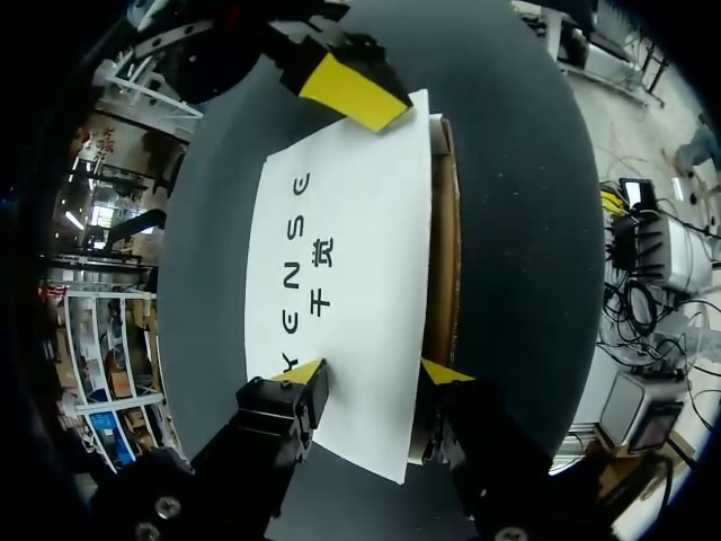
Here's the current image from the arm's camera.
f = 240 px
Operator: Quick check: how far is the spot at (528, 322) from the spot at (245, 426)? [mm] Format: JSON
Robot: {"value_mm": 155}
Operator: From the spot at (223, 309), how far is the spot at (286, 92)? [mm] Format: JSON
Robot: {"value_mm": 300}
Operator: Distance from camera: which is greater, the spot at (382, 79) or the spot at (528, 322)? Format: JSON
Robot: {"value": "spot at (528, 322)"}
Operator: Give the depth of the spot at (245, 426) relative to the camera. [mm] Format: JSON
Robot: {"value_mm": 58}
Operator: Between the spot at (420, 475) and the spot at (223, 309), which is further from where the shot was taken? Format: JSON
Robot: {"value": "spot at (223, 309)"}
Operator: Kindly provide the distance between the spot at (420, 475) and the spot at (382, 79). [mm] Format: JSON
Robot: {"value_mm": 259}
